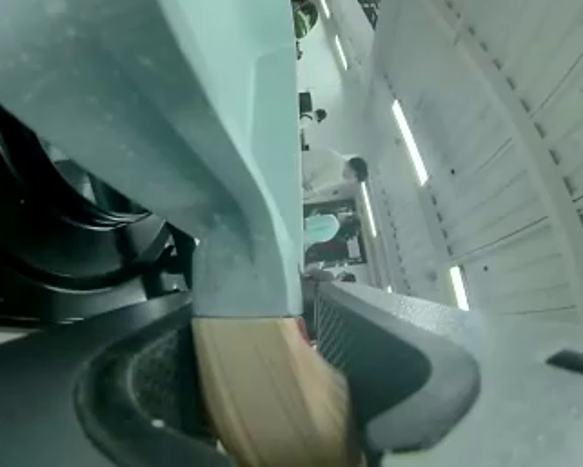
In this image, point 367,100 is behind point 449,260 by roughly 2 feet.
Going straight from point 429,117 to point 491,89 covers 5 feet.
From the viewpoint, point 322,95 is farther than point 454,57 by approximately 6 feet.
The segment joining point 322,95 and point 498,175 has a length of 10 feet.
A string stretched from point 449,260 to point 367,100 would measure 9 feet.
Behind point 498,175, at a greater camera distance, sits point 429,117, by 3 feet.
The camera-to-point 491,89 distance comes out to 6 feet.
